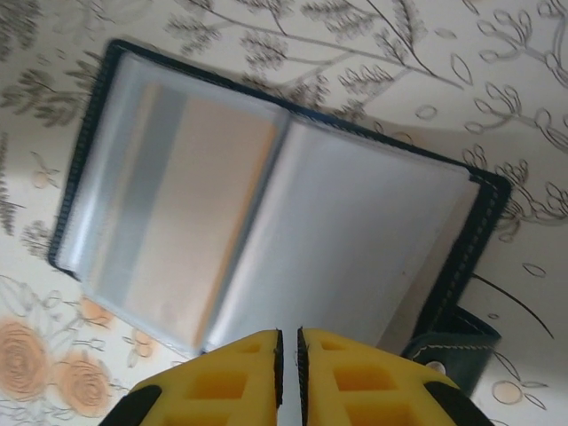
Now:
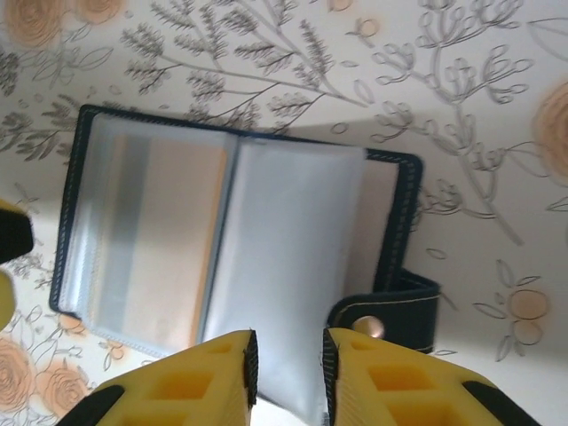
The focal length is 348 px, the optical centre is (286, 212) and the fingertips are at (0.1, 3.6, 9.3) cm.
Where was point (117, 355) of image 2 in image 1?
[144, 352]
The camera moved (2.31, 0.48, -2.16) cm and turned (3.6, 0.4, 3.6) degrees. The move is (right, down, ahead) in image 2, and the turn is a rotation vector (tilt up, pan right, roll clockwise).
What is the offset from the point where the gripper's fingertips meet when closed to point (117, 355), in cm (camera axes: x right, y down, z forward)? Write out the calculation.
Same point in image 1: (144, 352)
Lens distortion: small
With the camera's turn undone = (144, 352) rotated by (-3.6, -0.4, -3.6) degrees = (147, 388)
Parallax in y = 388 - 355 = 33 px
Pixels from centre = 388 - 212 = 176 px
Depth = (focal length * move down - pixels from centre * move ahead) / parallax = (348 * 0.48 - 176 * (-2.16)) / 33 = (167.04 - (-380.16)) / 33 = 547.2 / 33 = 16.6 cm
Right of the camera ≈ -8.2 cm
Down from the camera ≈ 6.9 cm
Offset = (right, down, depth) - fingertips = (-8.2, 6.9, 16.6) - (0.1, 3.6, 9.3) = (-8.3, 3.3, 7.3) cm
Between the fingers? no
